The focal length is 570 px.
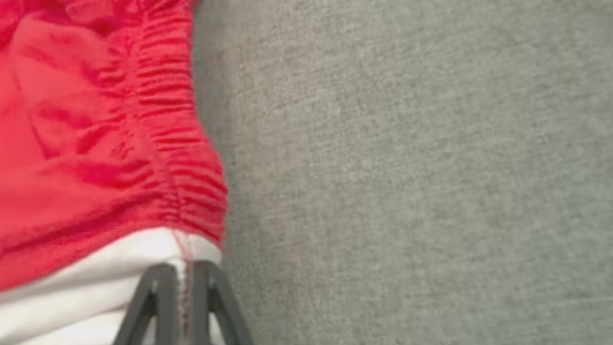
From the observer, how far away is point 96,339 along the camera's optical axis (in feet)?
0.361

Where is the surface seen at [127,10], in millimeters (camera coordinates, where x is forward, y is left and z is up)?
(175, 55, 51)

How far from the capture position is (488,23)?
0.564ft

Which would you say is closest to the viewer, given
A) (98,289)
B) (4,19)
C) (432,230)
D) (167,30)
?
(98,289)

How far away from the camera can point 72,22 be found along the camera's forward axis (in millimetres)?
177

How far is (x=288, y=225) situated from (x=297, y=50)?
0.192 ft

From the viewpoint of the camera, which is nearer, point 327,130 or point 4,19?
point 327,130

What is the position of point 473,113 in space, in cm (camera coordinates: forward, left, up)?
(16.0, -4.1, 1.4)

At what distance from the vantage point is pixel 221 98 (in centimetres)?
18.0

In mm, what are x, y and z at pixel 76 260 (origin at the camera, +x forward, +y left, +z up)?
(114, 48, -18)

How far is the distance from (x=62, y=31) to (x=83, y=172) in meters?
0.058

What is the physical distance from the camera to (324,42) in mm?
182

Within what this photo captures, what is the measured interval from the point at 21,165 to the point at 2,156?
1.2 cm

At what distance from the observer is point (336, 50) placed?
0.179m

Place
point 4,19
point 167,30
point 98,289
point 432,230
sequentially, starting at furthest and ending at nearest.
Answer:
1. point 4,19
2. point 167,30
3. point 432,230
4. point 98,289

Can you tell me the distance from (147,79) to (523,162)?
97 mm

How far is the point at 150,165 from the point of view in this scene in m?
0.135

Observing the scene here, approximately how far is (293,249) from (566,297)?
0.196 ft

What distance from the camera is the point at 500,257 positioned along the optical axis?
141 millimetres

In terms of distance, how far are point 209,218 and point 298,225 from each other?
3.1cm

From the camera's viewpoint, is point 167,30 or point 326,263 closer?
point 326,263

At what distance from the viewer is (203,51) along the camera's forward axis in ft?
0.632
